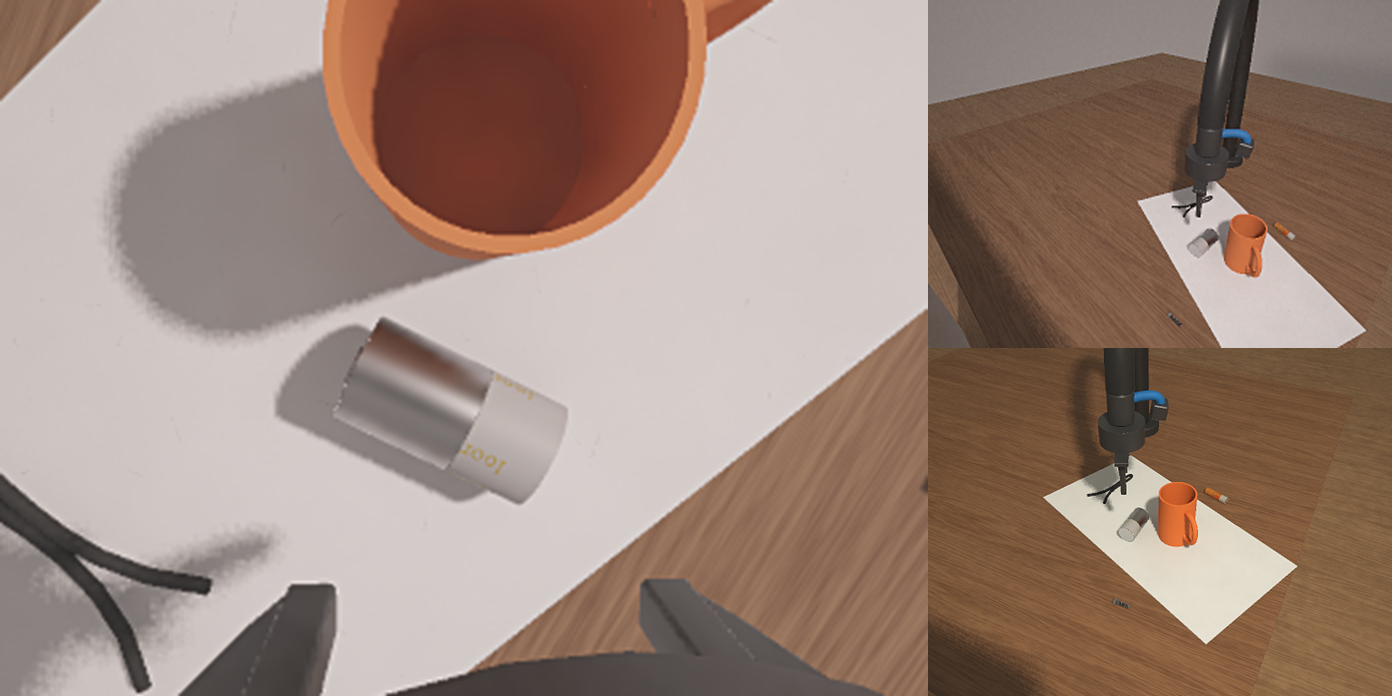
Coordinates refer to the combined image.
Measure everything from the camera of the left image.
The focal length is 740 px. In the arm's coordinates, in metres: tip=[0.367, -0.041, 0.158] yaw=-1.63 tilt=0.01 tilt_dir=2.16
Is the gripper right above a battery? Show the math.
Battery: pixel (451, 411)
Where the gripper would land: (464, 467)
Offset right in the picture ≈ -0.004 m
Offset up in the picture ≈ 0.017 m
Picture right, in the arm's axes = (cos(yaw), sin(yaw)) = (cos(-1.63), sin(-1.63)) = (-0.059, -0.998)
Picture up, in the arm's axes = (-sin(yaw), cos(yaw)) = (0.998, -0.059)
Move = offset right × picture right + offset up × picture up = -0.004 × (-0.059, -0.998) + 0.017 × (0.998, -0.059) = (0.017, 0.003) m
Goal = tip + move = (0.367, -0.041) + (0.017, 0.003) = (0.384, -0.038) m
Distance to move = √(0.017² + 0.003²) = 0.017 m
Lined up (within 0.02 m)? 0.017 < 0.02, so yes
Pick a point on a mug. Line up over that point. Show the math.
Mug: pixel (526, 46)
Where the gripper would land: (464, 467)
Offset right in the picture ≈ 0.019 m
Offset up in the picture ≈ 0.118 m
Picture right, in the arm's axes = (cos(yaw), sin(yaw)) = (cos(-1.63), sin(-1.63)) = (-0.059, -0.998)
Picture up, in the arm's axes = (-sin(yaw), cos(yaw)) = (0.998, -0.059)
Move = offset right × picture right + offset up × picture up = 0.019 × (-0.059, -0.998) + 0.118 × (0.998, -0.059) = (0.117, -0.026) m
Goal = tip + move = (0.367, -0.041) + (0.117, -0.026) = (0.484, -0.067) m
Distance to move = √(0.117² + (-0.026)²) = 0.120 m
Lined up already (within 0.02 m)? 0.120 ≥ 0.02, so no
